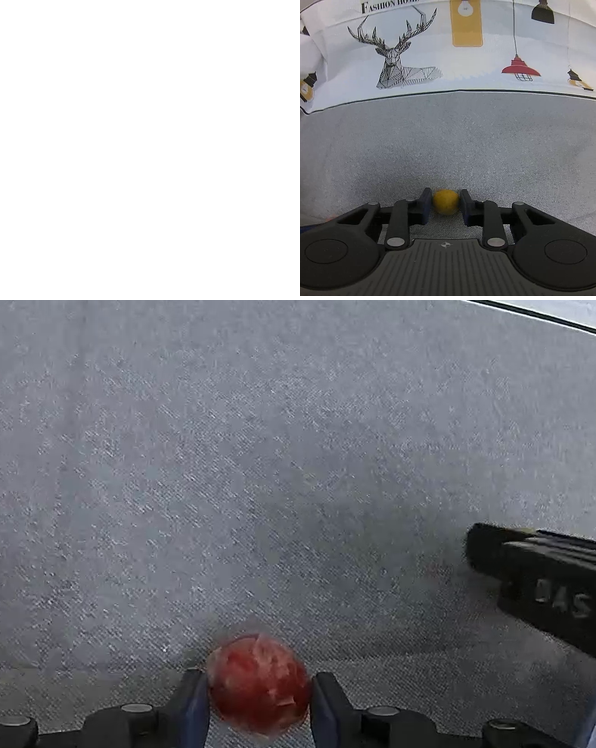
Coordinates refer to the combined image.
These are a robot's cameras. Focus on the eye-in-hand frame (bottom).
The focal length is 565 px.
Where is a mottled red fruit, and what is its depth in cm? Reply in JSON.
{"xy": [258, 685], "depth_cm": 14.6}
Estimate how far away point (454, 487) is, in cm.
24.2
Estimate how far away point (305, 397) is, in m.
0.244
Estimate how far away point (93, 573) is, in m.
0.190
